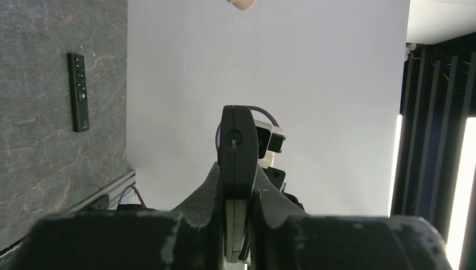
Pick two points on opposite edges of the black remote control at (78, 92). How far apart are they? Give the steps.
Real size ≈ 14.9 cm
Edge pixels: (75, 54), (81, 131)
Size in the image = √((81 - 75)² + (131 - 54)²) = 77 px
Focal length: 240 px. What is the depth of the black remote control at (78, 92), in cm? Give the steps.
Depth = focal length · real size / size in the image = 240 · 14.9 / 77 = 46.4 cm
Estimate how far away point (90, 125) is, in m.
0.54
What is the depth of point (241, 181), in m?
0.09
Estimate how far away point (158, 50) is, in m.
0.79
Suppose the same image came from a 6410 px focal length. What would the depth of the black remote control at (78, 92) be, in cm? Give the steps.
Depth = focal length · real size / size in the image = 6410 · 14.9 / 77 = 1240.4 cm
